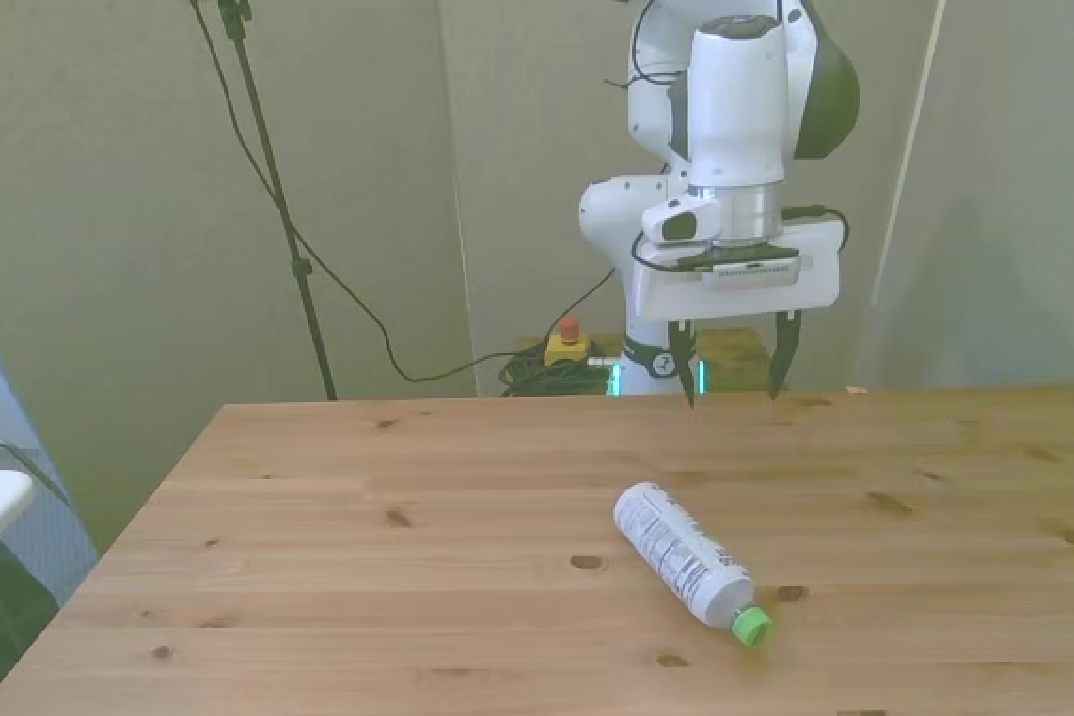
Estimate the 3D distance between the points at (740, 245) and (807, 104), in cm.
14.8
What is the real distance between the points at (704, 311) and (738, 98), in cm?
18.9
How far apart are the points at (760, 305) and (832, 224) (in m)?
0.097
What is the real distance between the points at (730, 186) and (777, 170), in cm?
4.6
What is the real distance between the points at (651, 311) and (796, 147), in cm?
21.0
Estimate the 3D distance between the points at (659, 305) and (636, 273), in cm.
3.8
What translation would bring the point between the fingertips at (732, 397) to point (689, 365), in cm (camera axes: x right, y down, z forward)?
-5.1, -3.0, -2.8
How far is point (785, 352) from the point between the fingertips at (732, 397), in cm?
7.1
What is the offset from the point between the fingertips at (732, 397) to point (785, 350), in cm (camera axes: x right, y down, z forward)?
4.4, -4.5, -3.5
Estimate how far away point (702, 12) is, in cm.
80.5
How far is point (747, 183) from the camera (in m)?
0.634
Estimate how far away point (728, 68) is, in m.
0.598
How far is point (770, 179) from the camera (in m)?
0.638
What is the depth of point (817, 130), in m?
0.691
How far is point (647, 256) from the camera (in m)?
0.682
